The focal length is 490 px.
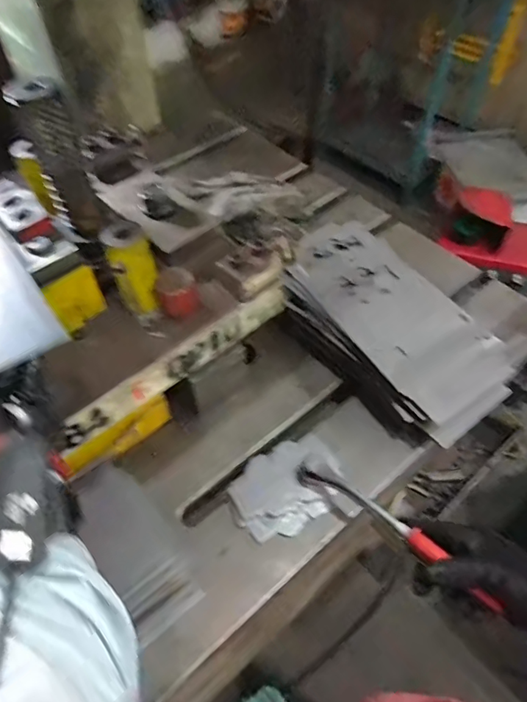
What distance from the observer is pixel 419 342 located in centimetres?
58.4

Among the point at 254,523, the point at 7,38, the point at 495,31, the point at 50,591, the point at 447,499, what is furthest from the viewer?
the point at 495,31

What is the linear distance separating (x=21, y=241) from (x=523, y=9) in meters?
2.52

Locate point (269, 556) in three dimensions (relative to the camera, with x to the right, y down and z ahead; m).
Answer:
(0.006, 0.213, 0.505)

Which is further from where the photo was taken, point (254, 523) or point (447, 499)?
point (447, 499)

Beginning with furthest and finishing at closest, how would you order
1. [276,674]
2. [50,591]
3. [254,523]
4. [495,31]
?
[495,31] → [276,674] → [254,523] → [50,591]

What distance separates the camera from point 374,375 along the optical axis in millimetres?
568

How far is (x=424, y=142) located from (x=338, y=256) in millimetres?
2256

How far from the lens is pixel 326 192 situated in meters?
0.87

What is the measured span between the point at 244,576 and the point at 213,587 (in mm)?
33

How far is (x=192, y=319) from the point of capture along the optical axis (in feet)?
1.75

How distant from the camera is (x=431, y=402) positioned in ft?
1.81

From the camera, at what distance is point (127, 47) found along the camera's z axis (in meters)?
0.87

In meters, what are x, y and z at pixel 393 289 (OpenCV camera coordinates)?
(0.169, -0.080, 0.631)

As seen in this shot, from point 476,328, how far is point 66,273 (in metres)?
0.47

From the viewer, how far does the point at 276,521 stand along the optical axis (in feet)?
1.68

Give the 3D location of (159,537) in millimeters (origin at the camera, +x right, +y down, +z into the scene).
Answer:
(-108, 193, 503)

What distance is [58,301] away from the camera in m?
0.48

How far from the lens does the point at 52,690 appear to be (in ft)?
0.79

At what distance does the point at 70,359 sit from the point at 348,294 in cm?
34.8

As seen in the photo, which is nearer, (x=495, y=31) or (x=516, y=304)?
(x=516, y=304)

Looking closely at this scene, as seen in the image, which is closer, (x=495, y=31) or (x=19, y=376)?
(x=19, y=376)

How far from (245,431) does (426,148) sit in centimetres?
244.2
